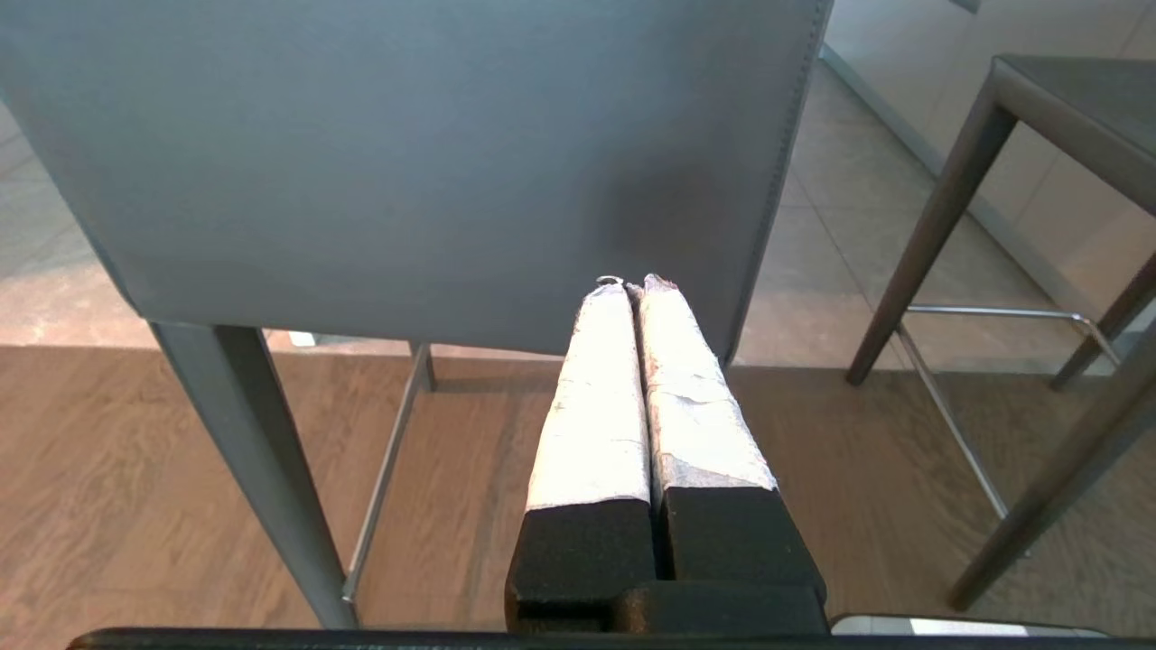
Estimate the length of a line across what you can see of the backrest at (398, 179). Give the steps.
Real size ≈ 35.7 cm
Opposite edges: (53, 179), (782, 179)
Size in the image = 782 - 53 = 729 px
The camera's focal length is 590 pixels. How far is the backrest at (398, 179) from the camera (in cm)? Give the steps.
Depth = focal length × real size / size in the image = 590 × 35.7 / 729 = 28.9 cm
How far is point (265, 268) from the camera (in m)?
0.32
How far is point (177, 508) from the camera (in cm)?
83.4
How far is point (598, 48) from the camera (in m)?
0.22
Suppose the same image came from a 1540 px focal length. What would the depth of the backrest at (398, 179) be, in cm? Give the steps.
Depth = focal length × real size / size in the image = 1540 × 35.7 / 729 = 75.4 cm
